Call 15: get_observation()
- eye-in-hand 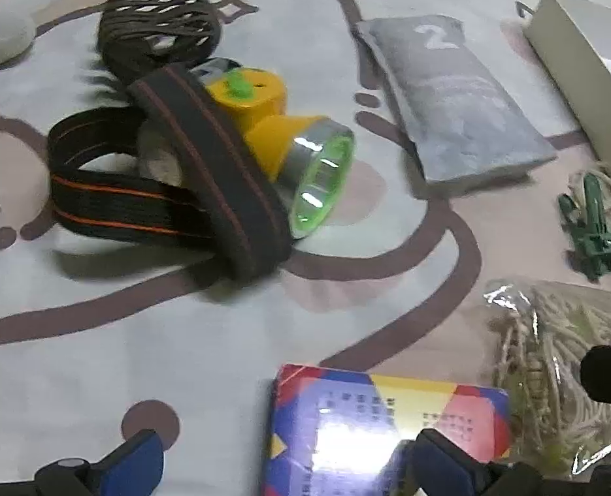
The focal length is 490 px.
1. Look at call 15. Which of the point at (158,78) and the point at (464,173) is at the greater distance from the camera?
point at (464,173)
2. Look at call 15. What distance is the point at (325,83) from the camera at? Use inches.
10.5
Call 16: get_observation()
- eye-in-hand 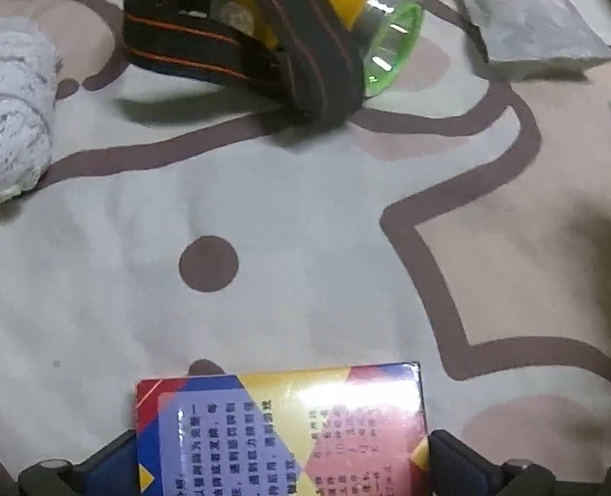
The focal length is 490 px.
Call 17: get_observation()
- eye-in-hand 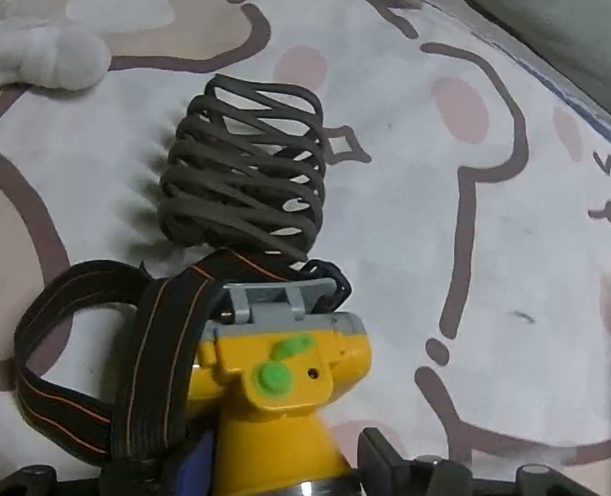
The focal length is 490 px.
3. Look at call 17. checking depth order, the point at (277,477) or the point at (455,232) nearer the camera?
point at (277,477)
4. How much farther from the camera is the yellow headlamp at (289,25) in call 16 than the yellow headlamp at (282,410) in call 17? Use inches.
1.3
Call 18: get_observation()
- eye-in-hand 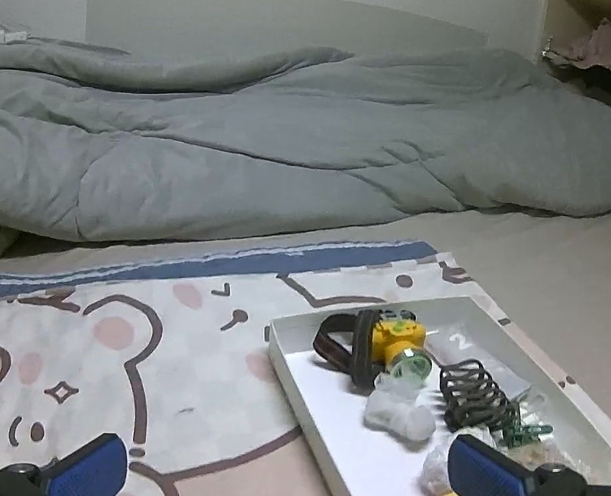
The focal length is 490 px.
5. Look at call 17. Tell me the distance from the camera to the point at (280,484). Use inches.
4.5
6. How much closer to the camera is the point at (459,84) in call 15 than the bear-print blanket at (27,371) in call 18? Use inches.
8.0
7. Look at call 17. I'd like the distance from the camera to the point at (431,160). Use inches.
10.7
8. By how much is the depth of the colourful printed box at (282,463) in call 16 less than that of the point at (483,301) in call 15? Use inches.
3.0
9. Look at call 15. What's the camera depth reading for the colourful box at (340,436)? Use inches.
5.7
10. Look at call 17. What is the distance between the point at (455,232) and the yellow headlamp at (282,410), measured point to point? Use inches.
6.6
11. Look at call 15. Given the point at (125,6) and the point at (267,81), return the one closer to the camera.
point at (267,81)
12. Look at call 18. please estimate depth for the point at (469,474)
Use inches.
4.5
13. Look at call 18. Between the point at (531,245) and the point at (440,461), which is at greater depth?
point at (531,245)
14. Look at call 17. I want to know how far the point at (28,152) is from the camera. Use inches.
7.4
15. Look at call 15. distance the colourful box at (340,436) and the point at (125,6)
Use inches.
9.6
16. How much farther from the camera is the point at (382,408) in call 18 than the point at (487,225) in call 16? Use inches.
10.1
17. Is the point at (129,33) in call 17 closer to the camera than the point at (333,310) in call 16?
No
